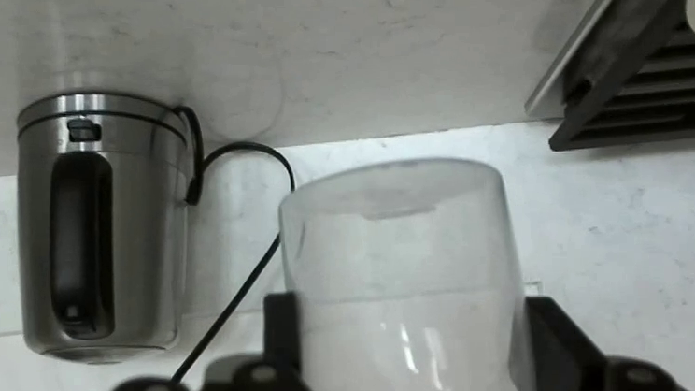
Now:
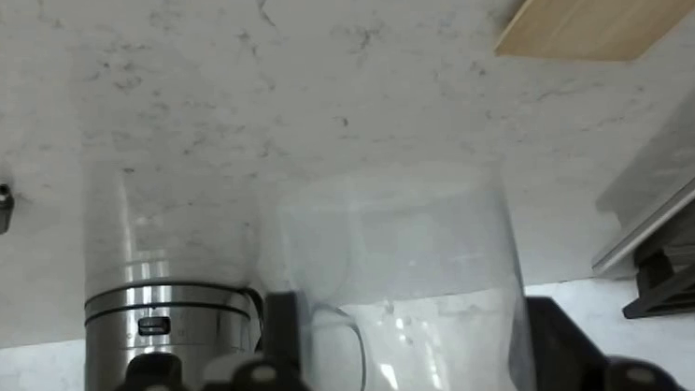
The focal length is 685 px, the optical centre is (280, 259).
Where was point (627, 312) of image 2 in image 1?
[553, 143]
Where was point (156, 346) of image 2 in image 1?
[89, 151]
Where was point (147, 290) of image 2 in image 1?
[79, 98]
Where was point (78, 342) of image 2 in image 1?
[13, 172]
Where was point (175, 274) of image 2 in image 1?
[108, 83]
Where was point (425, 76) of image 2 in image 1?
out of view
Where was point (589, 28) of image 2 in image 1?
out of view
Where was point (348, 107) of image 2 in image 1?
out of view
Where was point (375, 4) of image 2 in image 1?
out of view
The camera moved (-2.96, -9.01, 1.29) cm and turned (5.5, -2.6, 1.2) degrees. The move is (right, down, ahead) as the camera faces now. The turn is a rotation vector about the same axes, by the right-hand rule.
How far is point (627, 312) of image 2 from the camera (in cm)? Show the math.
Same point in image 1: (553, 143)
Lens distortion: small
Corrected for the turn = (553, 143) rotated by (-5.5, 2.6, -1.2) degrees = (584, 202)
Parallax in y = 202 - 312 = -110 px
Pixels from centre = 202 - 259 = -57 px
Depth = (focal length * move down - pixels from centre * move ahead) / parallax = (685 * (-9.01) - (-57) * 1.29) / (-110) = (-6171.85 - (-73.53)) / (-110) = -6098.32 / (-110) = 55.4 cm
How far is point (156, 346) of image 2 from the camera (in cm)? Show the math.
Same point in image 1: (89, 151)
Lens distortion: small
Corrected for the turn = (89, 151) rotated by (-5.5, 2.6, -1.2) degrees = (122, 222)
Parallax in y = 222 - 346 = -124 px
Pixels from centre = 222 - 259 = -37 px
Depth = (focal length * move down - pixels from centre * move ahead) / parallax = (685 * (-9.01) - (-37) * 1.29) / (-124) = (-6171.85 - (-47.73)) / (-124) = -6124.12 / (-124) = 49.4 cm
